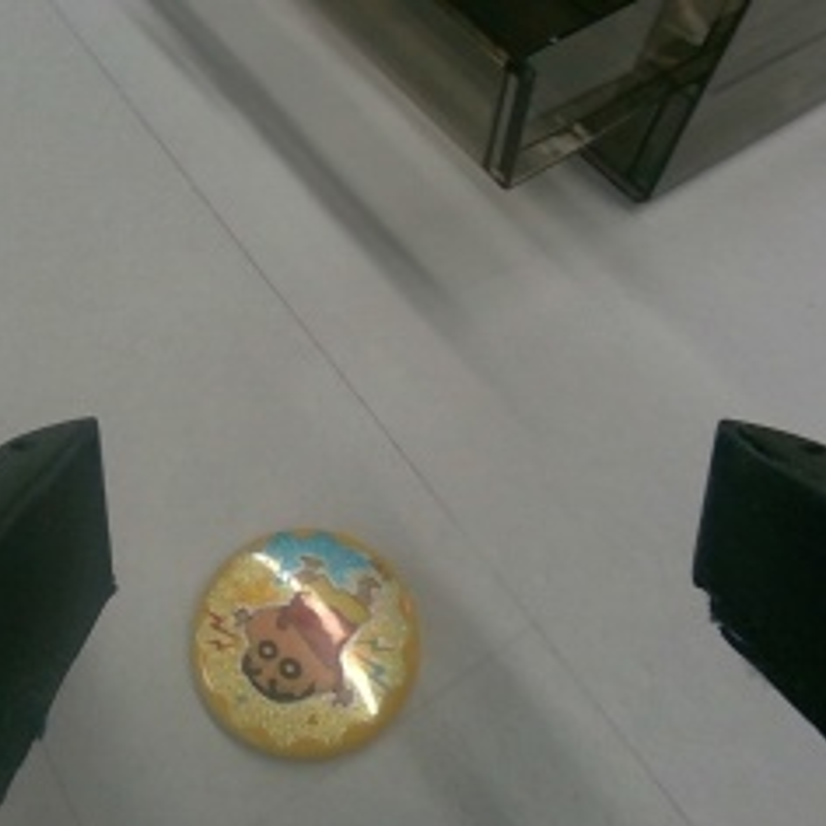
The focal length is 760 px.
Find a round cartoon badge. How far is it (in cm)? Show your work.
Pixel: (306, 621)
Opposite edges: (306, 530), (306, 757)
Size in the image = 757 − 530 = 227 px
Real size ≈ 4.3 cm
Distance from the camera = focal length × real size ÷ size in the image = 760 × 4.3 ÷ 227 = 14.4 cm
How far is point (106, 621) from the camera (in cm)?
15.4
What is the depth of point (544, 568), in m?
0.160
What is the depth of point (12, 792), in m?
0.139
